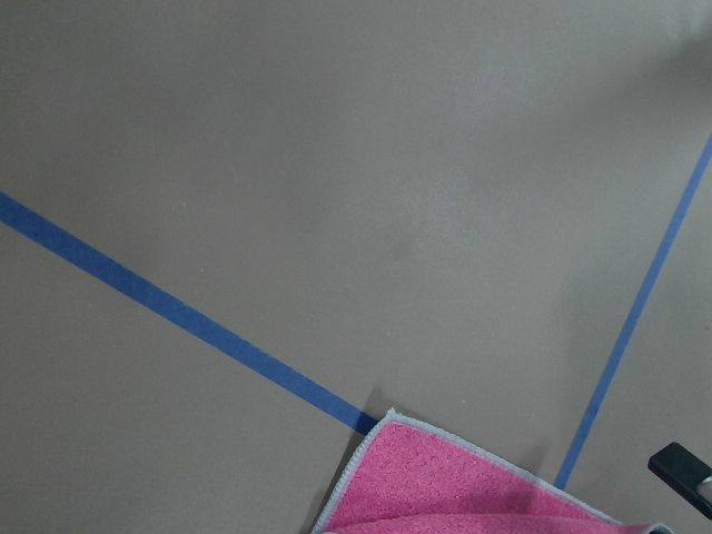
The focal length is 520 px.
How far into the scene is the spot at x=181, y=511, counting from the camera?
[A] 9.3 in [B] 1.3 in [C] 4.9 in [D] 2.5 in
[A]
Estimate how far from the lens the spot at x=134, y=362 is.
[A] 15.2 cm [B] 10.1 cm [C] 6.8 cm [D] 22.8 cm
[D]
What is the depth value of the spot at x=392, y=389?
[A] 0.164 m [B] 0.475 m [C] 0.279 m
[C]
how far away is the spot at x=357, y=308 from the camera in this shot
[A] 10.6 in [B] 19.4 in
[A]
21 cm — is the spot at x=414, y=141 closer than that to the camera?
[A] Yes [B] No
[B]
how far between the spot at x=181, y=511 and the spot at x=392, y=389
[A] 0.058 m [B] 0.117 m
[B]
